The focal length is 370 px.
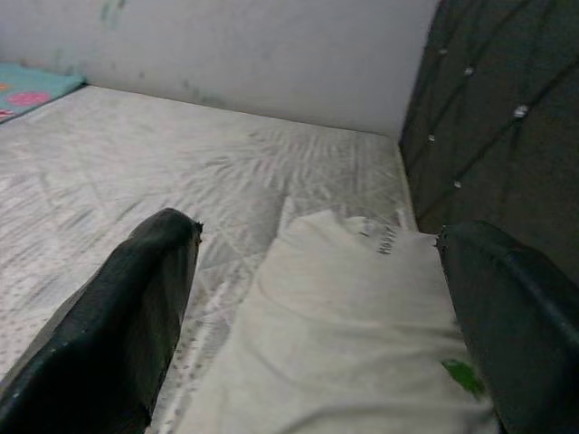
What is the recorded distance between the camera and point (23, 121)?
1.122 meters

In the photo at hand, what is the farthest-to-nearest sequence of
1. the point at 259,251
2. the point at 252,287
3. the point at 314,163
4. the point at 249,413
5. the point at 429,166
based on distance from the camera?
the point at 314,163 > the point at 429,166 > the point at 259,251 > the point at 252,287 > the point at 249,413

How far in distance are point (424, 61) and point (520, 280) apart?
121.6 centimetres

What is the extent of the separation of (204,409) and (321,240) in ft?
0.976

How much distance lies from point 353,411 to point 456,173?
0.503 m

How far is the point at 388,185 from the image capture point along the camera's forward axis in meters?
1.023

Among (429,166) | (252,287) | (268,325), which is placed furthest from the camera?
(429,166)

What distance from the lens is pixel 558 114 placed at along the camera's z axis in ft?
1.346

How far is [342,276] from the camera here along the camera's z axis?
47.6 centimetres

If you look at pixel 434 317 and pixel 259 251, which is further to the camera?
pixel 259 251

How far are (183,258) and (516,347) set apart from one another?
7.2 cm

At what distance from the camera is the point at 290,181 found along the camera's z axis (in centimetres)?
99.7

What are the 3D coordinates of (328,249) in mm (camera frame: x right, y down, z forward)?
(59, 53, 541)

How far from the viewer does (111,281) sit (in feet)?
0.213

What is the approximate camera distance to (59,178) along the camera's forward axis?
34.63 inches

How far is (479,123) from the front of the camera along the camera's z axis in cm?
61.4

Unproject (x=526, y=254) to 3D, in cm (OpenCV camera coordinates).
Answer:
(4.9, 0.9, 7.6)

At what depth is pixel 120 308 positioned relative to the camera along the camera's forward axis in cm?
6.1

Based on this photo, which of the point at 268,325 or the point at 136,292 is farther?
the point at 268,325

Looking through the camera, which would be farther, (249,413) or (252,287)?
(252,287)

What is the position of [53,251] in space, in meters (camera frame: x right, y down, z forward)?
(-0.427, 0.071, 0.676)

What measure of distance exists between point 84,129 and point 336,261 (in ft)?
3.184

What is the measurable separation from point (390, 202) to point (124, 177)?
26.44 inches
